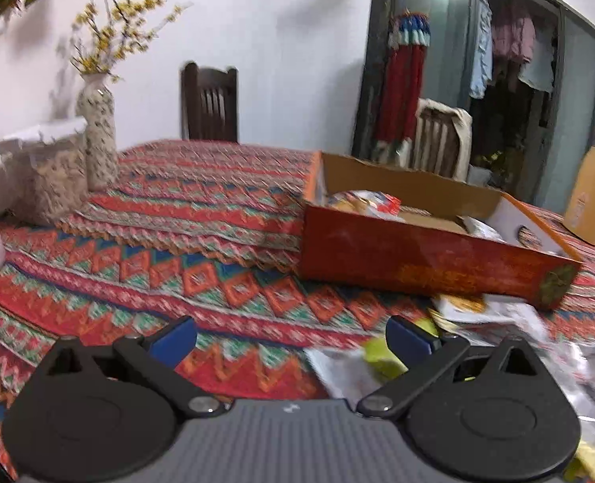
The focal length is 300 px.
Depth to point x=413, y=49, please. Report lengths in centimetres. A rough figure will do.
Approx. 123 centimetres
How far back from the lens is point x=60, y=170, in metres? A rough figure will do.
Approx. 0.29 metres
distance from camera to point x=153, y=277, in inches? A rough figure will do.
Approx. 10 inches
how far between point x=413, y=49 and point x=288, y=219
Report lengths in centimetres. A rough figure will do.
Approx. 143 centimetres
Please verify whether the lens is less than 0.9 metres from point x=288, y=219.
Yes
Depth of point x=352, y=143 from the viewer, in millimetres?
Approx. 1929 millimetres
